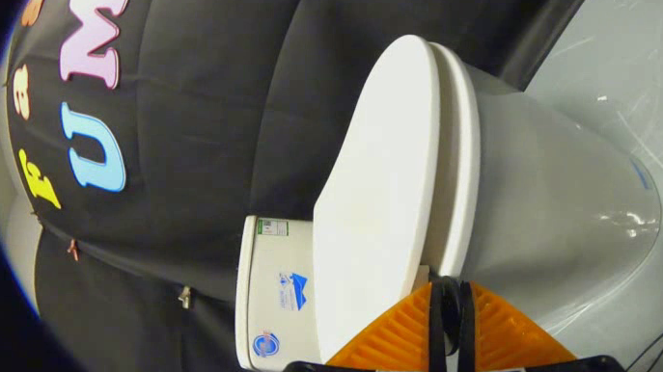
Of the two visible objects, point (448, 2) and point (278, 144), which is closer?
point (448, 2)

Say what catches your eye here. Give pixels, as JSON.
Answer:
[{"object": "seat", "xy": [458, 170]}]

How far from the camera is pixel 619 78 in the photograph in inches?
16.53

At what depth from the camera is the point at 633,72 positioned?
0.377 m

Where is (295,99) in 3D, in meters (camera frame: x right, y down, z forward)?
(-0.097, -0.230, 0.729)

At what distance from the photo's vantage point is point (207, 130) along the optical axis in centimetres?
76.0

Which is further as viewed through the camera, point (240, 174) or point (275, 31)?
point (240, 174)

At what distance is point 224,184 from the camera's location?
89.6 centimetres

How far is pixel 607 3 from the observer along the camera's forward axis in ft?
1.408

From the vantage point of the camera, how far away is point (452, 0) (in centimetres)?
56.7

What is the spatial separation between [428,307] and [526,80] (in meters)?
0.953

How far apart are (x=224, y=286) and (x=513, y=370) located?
1577 mm

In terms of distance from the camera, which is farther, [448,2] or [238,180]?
[238,180]

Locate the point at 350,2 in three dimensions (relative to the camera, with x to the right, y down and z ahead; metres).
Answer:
(0.003, -0.446, 0.566)

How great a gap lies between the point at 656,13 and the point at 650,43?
0.106 m

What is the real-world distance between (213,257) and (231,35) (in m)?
0.970

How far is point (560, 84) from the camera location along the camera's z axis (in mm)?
621

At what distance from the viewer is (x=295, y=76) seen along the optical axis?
0.687m
